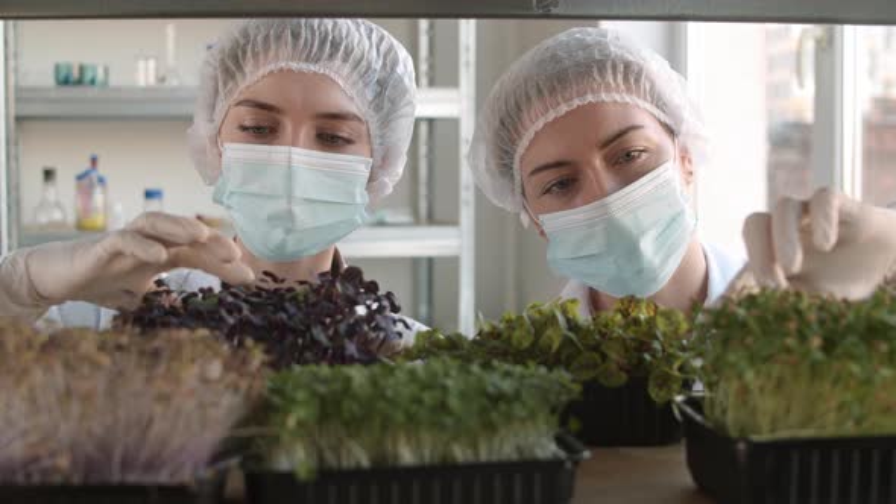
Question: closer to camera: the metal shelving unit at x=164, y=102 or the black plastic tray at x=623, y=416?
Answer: Closer: the black plastic tray

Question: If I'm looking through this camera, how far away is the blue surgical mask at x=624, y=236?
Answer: It's about 168cm away.

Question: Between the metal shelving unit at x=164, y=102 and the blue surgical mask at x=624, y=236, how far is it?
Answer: Straight line: 138cm.

